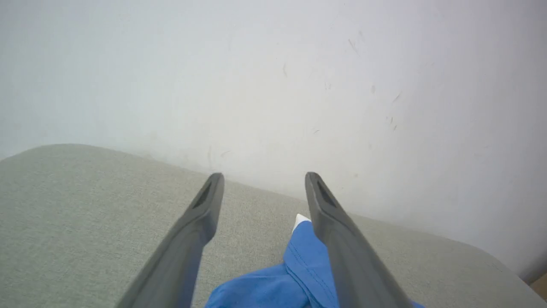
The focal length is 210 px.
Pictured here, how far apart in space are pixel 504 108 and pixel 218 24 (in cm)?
68.9

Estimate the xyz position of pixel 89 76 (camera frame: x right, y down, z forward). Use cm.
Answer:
(-40.3, -16.5, 45.4)

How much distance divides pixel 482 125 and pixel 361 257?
2.182ft

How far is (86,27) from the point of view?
1.353ft

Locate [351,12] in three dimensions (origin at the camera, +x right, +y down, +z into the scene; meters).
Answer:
(0.158, -0.270, 0.404)

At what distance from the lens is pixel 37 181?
10.72 inches

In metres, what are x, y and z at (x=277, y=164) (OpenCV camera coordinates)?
(0.016, 0.036, 0.545)

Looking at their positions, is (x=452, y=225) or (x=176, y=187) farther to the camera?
(x=452, y=225)

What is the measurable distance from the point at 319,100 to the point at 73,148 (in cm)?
49.3

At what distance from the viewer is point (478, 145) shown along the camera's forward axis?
51.9 centimetres

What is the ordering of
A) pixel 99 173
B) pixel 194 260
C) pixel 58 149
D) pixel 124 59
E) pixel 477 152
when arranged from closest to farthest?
pixel 194 260
pixel 99 173
pixel 58 149
pixel 124 59
pixel 477 152

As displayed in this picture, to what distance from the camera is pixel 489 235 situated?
0.654 m

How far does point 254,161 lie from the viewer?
54.2cm

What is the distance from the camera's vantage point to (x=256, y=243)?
0.280 meters

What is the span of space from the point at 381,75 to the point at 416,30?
0.354ft

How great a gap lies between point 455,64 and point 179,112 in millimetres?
625

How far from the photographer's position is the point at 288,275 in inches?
8.54

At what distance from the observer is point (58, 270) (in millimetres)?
184

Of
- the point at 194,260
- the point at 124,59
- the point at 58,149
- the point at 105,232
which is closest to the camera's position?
the point at 194,260

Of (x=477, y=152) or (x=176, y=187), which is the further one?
(x=477, y=152)

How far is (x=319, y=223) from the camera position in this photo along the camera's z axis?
0.262 ft

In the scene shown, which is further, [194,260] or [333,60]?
[333,60]

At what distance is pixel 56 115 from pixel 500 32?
1.028 metres
